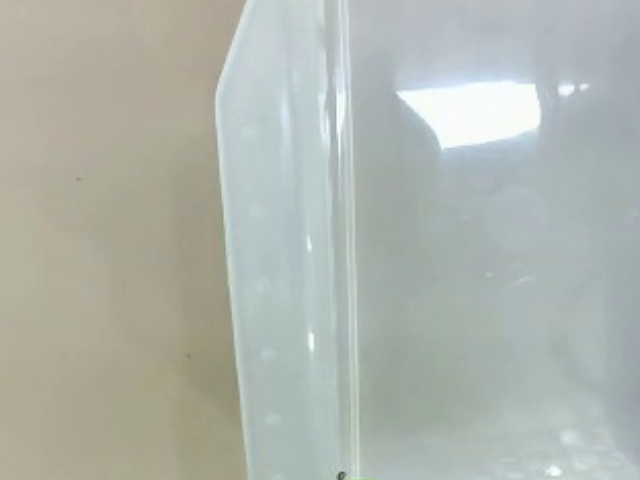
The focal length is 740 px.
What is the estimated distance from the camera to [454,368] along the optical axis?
0.626 ft

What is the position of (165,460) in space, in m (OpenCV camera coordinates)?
(-0.043, 0.061, 0.198)

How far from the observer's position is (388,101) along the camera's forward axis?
0.172m

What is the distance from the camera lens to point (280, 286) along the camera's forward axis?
0.098 meters

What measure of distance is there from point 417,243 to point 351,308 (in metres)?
0.023

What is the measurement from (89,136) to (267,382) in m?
0.099

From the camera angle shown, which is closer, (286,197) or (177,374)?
(286,197)

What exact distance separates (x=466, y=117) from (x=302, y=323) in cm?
9.2

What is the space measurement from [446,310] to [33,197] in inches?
4.24

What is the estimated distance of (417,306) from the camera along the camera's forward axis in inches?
7.32

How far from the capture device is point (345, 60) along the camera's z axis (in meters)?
0.169

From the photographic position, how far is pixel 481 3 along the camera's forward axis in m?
0.165

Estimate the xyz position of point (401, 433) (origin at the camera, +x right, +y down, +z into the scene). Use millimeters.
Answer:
(22, 52, 195)

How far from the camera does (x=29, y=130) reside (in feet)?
0.564

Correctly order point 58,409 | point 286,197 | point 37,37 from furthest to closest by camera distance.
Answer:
point 58,409 → point 37,37 → point 286,197

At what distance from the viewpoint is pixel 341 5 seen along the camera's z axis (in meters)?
0.165

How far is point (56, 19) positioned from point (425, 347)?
0.403 ft

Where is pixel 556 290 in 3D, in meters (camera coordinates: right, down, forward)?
(0.061, 0.012, 0.186)

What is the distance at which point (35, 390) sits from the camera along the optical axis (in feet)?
0.628

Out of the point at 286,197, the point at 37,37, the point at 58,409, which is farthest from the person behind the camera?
the point at 58,409

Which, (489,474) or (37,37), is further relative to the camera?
(489,474)

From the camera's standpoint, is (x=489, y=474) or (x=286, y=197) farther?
(x=489, y=474)
